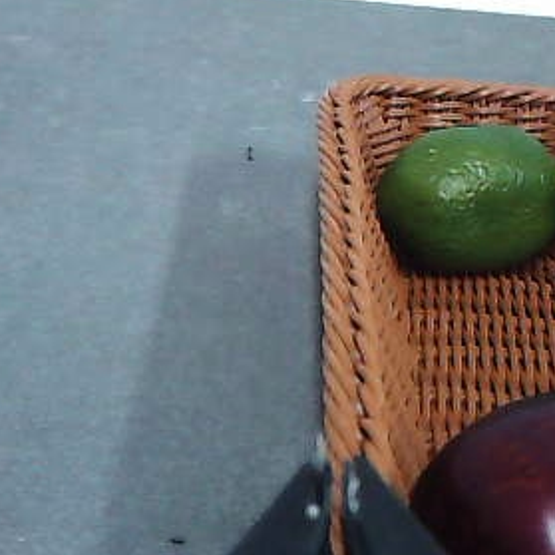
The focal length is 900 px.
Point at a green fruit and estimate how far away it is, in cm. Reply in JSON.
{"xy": [470, 199], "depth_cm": 33.7}
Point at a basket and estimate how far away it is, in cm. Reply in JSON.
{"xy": [426, 351], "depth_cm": 32.5}
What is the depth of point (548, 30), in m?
0.695
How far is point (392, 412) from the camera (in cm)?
23.8
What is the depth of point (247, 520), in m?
0.266
